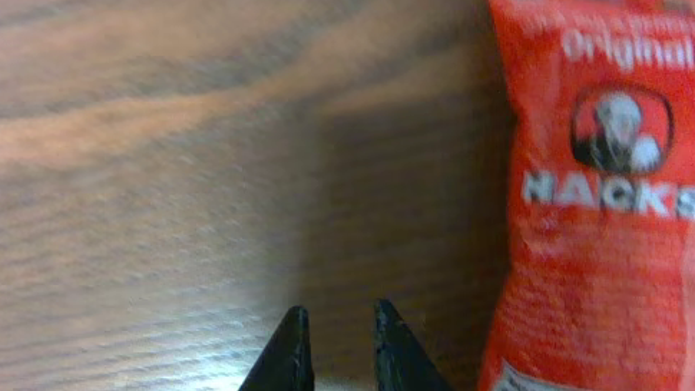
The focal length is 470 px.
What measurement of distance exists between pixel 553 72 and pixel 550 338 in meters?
0.05

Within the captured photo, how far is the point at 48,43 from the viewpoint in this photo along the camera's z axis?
13.0 cm

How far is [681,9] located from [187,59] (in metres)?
0.12

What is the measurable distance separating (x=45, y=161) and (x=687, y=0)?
162 millimetres

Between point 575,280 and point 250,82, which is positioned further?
point 250,82

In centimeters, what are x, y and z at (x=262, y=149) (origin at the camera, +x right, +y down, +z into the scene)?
(-2.3, -1.2, 12.4)

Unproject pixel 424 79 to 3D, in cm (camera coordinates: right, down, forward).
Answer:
(2.0, -3.1, 12.3)

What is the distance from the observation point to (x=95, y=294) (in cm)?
12.4

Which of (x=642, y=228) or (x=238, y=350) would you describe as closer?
(x=642, y=228)

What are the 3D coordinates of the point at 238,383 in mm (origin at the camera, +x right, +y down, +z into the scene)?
(-28, 48, 121)

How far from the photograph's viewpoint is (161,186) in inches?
4.92

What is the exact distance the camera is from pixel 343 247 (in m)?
0.12

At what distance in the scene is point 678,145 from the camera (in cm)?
8.2

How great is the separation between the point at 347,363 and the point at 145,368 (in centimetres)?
5.3

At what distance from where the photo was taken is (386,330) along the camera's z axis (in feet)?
0.26

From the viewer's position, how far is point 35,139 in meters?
0.13

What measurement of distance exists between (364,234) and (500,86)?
5.2 centimetres

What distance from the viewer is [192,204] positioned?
0.12 metres

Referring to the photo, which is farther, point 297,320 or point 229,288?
point 229,288

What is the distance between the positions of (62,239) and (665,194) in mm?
141

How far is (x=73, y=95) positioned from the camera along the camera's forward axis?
128 mm
